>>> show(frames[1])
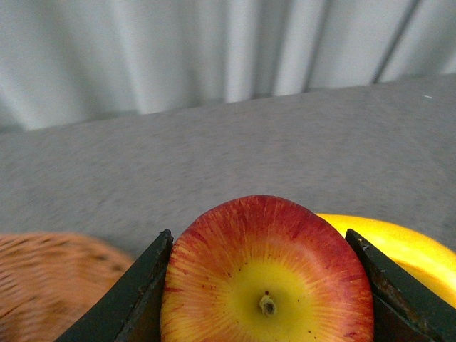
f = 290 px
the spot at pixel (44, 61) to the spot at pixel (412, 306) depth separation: 24.3 cm.
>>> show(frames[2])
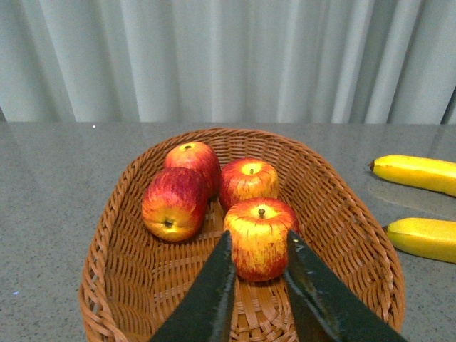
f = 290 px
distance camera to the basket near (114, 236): 24.0 cm.
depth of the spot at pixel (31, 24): 56.0 cm.
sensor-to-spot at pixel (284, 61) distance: 55.7 cm.
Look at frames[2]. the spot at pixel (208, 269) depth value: 7.6 cm.
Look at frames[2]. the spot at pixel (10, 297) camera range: 25.5 cm.
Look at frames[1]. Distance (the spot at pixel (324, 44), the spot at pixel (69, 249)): 39.4 cm.
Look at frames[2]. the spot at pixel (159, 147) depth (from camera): 36.5 cm.
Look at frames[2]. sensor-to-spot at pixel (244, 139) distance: 41.0 cm.
